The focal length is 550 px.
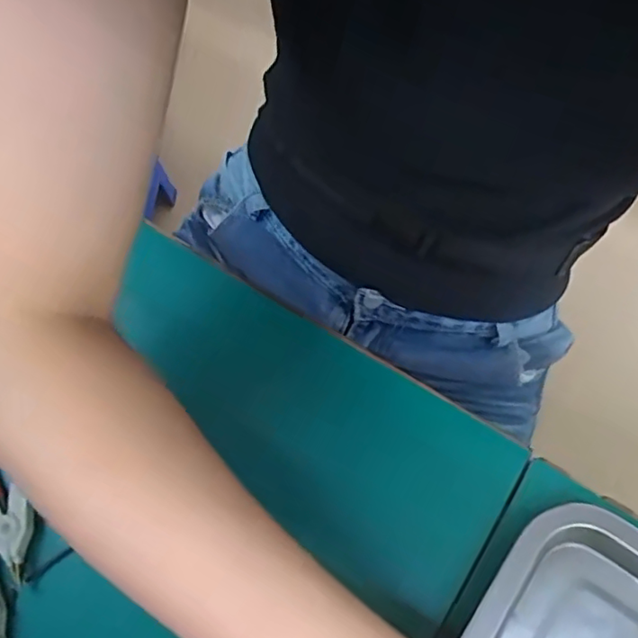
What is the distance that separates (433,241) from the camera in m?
0.40

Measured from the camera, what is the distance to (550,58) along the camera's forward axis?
356 mm

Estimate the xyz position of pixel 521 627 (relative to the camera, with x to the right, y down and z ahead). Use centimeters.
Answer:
(10.8, 16.6, 28.8)

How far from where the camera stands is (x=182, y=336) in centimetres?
33.1

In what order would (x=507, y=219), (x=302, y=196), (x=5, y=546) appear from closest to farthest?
(x=5, y=546) < (x=507, y=219) < (x=302, y=196)

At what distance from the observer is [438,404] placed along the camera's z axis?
14.13 inches

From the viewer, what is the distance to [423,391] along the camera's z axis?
0.36m

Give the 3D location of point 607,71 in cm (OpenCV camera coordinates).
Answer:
(16.4, -13.9, 34.2)

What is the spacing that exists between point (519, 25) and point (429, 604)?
33.8cm

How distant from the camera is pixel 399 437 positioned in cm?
35.1

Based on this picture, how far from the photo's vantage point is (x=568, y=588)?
0.30 meters

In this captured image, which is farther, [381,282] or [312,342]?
[381,282]

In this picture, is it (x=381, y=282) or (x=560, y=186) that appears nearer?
(x=560, y=186)

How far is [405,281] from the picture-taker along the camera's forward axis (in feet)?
1.35

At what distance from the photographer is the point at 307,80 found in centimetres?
39.7

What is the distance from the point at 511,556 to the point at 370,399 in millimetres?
125

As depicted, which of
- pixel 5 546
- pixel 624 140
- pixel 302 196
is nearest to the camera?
pixel 5 546

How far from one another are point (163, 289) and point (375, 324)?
183mm

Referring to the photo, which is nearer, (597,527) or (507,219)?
(597,527)

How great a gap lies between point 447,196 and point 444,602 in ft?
0.84

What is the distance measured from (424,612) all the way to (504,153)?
0.932 feet

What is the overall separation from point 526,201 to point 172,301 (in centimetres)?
23.6

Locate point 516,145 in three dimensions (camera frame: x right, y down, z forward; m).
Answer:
(0.125, -0.108, 0.373)
